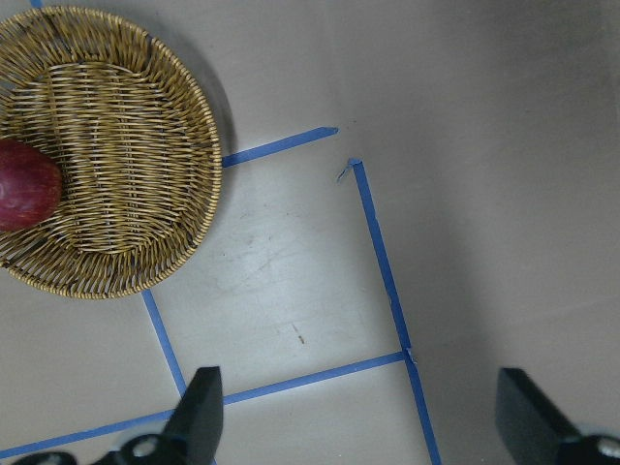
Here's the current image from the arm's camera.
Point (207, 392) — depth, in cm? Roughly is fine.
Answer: approximately 13 centimetres
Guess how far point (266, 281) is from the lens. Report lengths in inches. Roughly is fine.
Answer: approximately 17 inches
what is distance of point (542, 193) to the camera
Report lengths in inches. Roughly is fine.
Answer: approximately 16 inches
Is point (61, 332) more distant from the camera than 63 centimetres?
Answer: no
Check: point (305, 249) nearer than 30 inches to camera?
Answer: yes
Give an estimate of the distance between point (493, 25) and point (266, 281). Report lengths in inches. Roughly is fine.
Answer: approximately 12 inches
